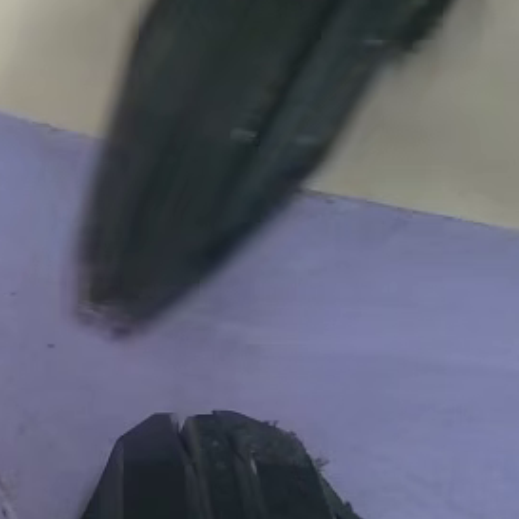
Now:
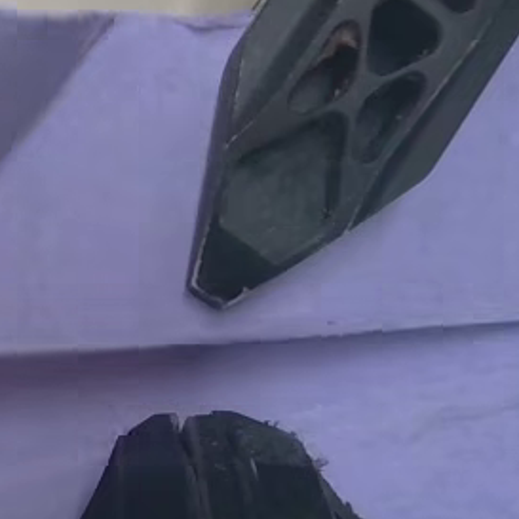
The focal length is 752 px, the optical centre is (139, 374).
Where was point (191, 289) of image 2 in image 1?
moved
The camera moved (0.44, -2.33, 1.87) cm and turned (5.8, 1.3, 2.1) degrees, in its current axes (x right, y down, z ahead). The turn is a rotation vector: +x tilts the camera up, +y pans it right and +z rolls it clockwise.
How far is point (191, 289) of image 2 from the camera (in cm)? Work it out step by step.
In image 1: it moved, so can't triangulate
Estimated depth: about 9.3 cm
